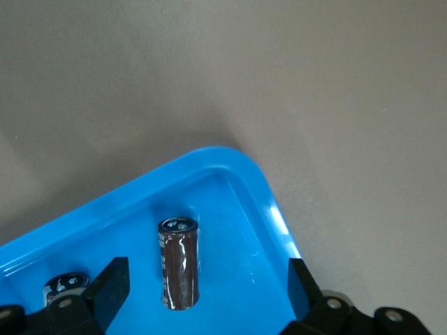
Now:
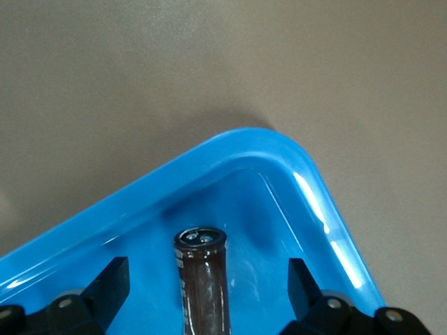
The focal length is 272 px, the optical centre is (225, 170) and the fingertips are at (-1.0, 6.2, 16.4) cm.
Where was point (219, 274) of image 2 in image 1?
[191, 252]
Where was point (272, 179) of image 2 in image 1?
[236, 185]
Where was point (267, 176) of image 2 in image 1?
[232, 183]
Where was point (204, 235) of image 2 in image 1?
[181, 223]
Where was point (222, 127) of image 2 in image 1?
[198, 142]
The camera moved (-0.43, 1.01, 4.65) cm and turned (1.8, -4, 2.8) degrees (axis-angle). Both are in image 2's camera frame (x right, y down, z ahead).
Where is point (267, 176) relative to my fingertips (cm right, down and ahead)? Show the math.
Match in image 1: (232, 183)
Lens distortion: small
Corrected for the turn = (232, 183) rotated by (-1.8, 4, -2.8) degrees = (252, 191)
Shift in x = 252 - 267 = -15 px
Pixels from centre = 252 - 225 = 27 px
Depth = (focal length * move right - pixels from centre * move ahead) / shift = (272 * (-0.43) - 27 * 4.65) / (-15) = (-116.96 - 125.55) / (-15) = -242.51 / (-15) = 16.2 cm
Right of the camera = (x - centre x) * depth / focal length = (267 - 225) * 16.2 / 272 = 2.5 cm
Down from the camera = (y - centre y) * depth / focal length = (176 - 170) * 16.2 / 272 = 0.4 cm
From the fingertips = (right, down, depth) - fingertips = (2.5, 0.4, 16.2) - (-1.0, 6.2, 16.4) = (3.5, -5.8, -0.2) cm
Between the fingers? no
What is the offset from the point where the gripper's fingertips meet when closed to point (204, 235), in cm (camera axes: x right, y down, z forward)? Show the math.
Match in image 1: (181, 223)
Lens distortion: small
Corrected for the turn = (181, 223) rotated by (-1.8, 4, -2.8) degrees = (203, 233)
Shift in y = 233 - 235 = -2 px, too small to triangulate
Depth ~ 14.7 cm
Right of the camera = (x - centre x) * depth / focal length = (204 - 225) * 14.7 / 272 = -1.1 cm
Down from the camera = (y - centre y) * depth / focal length = (235 - 170) * 14.7 / 272 = 3.5 cm
From the fingertips = (right, down, depth) - fingertips = (-1.1, 3.5, 14.7) - (-1.0, 6.2, 16.4) = (-0.1, -2.7, -1.7) cm
Between the fingers? no
